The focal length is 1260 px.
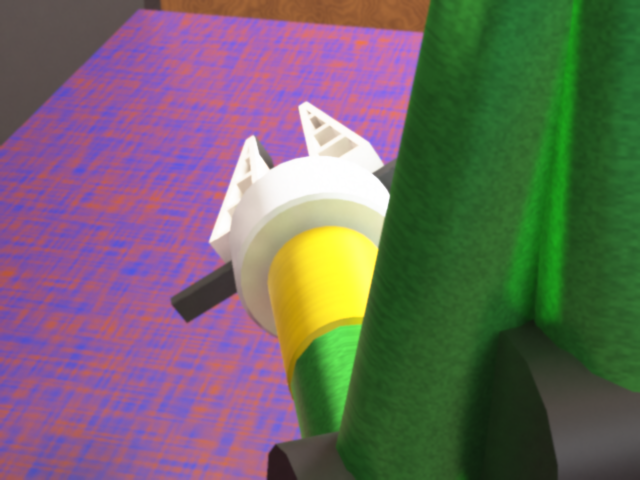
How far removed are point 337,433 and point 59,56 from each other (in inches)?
24.91

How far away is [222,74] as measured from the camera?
0.950 metres

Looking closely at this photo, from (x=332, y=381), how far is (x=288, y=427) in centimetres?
21.4

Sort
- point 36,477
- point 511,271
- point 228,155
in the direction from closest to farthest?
point 511,271 → point 36,477 → point 228,155

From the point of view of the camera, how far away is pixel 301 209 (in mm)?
456

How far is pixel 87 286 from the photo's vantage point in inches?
27.29

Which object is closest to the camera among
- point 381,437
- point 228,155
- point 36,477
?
point 381,437

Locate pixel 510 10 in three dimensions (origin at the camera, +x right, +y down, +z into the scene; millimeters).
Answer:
(39, -47, 261)

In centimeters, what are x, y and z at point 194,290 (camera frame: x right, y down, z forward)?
(-5.0, 2.0, 50.5)

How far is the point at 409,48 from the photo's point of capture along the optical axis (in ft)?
3.269

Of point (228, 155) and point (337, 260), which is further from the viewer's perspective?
point (228, 155)

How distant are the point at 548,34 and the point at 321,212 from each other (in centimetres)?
20.4

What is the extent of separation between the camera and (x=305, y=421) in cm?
38.1

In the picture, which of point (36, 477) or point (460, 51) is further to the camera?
point (36, 477)

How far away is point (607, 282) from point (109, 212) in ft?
1.722

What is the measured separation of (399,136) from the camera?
0.858 meters

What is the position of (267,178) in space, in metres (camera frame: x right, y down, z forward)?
(-0.020, -0.023, 0.478)

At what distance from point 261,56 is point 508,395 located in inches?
27.98

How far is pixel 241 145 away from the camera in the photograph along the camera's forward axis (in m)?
0.845

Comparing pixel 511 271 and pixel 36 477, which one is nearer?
pixel 511 271

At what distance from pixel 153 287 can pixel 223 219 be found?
18.6 centimetres

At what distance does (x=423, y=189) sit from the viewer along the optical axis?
0.941 ft

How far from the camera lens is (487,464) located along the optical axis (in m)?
0.319
